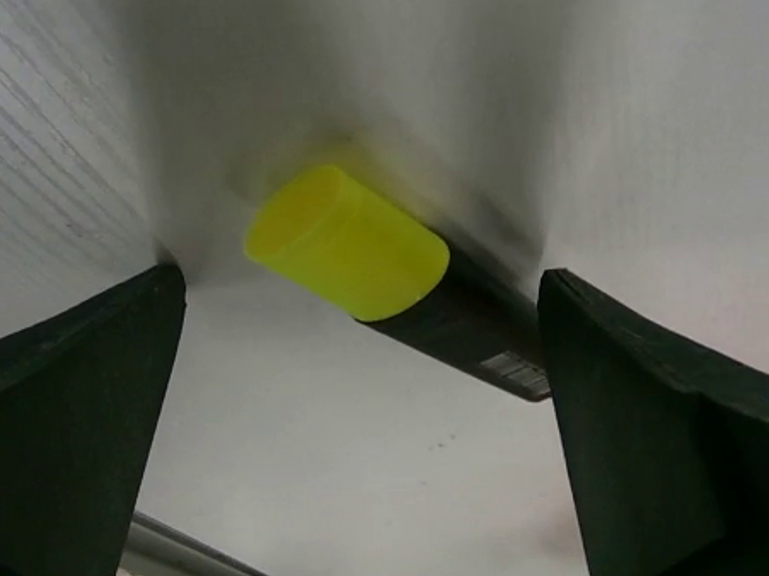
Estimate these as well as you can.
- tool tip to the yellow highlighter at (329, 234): 3.3 centimetres
